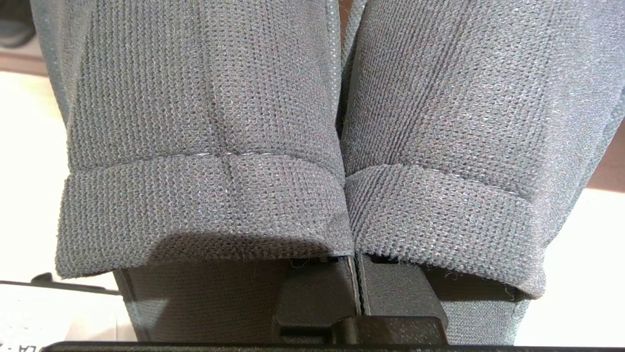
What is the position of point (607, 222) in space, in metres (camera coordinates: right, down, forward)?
(0.701, 0.113, 0.738)

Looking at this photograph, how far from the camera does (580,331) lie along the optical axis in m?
0.638

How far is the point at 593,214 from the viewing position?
2.440 feet

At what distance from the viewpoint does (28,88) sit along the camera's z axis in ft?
2.611

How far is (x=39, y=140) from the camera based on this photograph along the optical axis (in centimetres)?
74.0

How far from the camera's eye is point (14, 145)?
73.2 centimetres

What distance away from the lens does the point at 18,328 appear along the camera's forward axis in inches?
14.61

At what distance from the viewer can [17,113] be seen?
2.512 ft

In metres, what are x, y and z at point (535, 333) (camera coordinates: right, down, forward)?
(0.455, 0.324, 0.631)

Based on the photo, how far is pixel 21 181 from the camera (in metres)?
0.698

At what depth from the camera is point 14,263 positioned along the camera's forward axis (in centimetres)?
62.5
